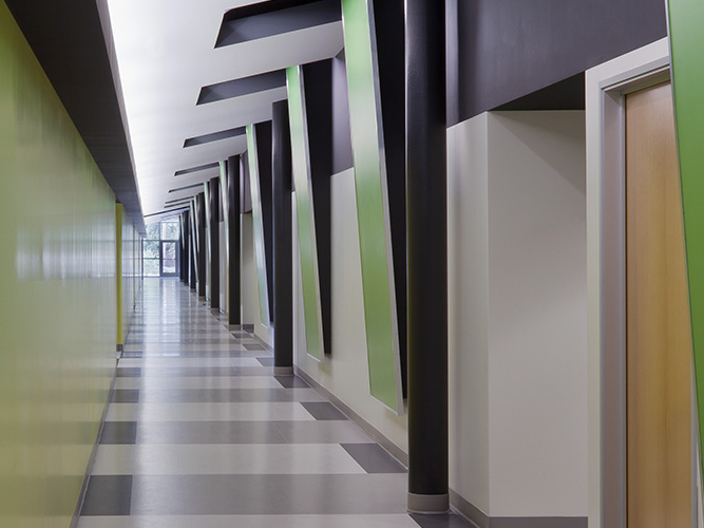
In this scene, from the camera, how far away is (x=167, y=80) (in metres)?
7.78

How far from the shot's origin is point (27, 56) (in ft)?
11.5

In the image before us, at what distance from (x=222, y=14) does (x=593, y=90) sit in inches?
118

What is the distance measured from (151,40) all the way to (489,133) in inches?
104

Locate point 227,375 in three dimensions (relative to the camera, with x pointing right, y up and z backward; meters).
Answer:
(-1.45, -1.30, -10.78)

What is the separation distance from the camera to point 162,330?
1697 centimetres

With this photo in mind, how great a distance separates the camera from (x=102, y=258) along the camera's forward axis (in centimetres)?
903

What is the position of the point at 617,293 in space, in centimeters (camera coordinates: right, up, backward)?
(98, -11, -380)

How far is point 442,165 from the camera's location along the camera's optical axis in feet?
17.0

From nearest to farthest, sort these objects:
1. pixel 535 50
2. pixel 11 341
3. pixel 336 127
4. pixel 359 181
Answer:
pixel 11 341, pixel 535 50, pixel 359 181, pixel 336 127

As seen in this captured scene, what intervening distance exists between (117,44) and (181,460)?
289 centimetres

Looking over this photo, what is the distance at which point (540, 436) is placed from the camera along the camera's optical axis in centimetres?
502

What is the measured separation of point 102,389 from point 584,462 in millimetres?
4189

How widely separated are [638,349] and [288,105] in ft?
21.2

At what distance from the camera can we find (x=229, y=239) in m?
16.0

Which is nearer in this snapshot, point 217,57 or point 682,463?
point 682,463

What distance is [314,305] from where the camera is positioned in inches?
366

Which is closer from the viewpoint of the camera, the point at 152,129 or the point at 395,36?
the point at 395,36

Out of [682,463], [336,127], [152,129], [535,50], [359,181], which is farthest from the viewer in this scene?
[152,129]

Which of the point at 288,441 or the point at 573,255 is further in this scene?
the point at 288,441

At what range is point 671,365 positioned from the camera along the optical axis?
11.6ft

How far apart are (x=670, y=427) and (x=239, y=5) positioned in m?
3.80

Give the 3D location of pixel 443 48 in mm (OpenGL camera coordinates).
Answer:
(478, 1177, -5265)
